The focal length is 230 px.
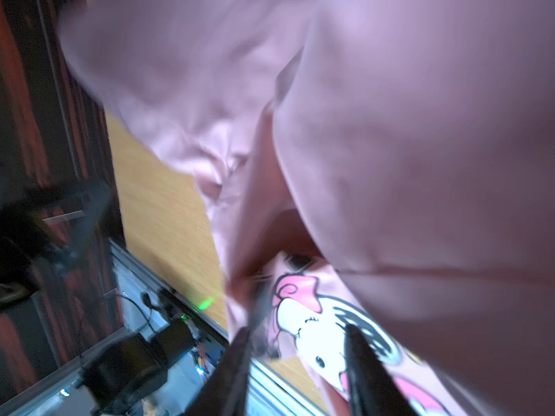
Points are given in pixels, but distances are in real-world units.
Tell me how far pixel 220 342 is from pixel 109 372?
0.15 meters

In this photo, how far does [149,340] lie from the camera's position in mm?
402

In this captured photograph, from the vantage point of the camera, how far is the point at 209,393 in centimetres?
7.2

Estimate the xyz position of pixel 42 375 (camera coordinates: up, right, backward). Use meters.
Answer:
(-0.361, -0.539, -0.584)

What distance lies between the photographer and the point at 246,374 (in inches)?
3.40

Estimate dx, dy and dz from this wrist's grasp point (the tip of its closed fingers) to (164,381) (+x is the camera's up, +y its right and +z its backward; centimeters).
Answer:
(-20.7, -18.3, -29.0)

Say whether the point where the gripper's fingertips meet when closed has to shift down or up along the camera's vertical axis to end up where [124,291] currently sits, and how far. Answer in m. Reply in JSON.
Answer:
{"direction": "down", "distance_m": 0.155}

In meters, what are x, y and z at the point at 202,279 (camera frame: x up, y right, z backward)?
(-0.113, -0.125, -0.405)

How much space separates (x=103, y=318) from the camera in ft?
2.17

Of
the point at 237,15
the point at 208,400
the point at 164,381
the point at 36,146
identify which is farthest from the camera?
the point at 36,146

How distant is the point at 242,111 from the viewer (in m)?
0.22

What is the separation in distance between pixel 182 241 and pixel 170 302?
141 millimetres

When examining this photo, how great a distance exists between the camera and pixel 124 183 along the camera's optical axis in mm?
483

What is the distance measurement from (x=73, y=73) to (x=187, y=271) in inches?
16.01

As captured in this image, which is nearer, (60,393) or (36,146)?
(36,146)

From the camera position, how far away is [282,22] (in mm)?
180

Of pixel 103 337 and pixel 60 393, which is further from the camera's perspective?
pixel 103 337

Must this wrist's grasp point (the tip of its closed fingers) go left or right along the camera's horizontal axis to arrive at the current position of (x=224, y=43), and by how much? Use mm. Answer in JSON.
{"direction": "left", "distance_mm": 53}

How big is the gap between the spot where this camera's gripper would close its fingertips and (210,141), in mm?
207

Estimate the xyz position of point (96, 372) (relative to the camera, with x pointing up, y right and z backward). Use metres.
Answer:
(-0.210, -0.245, -0.339)

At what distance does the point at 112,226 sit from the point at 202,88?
20.18 inches

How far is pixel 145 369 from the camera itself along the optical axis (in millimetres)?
348

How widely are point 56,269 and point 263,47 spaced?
0.755 feet

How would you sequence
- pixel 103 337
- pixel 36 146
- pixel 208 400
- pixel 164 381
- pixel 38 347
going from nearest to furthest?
1. pixel 208 400
2. pixel 164 381
3. pixel 36 146
4. pixel 38 347
5. pixel 103 337

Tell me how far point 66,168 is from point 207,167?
41.4cm

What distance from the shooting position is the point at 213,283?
0.39 meters

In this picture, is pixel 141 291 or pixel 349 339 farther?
pixel 141 291
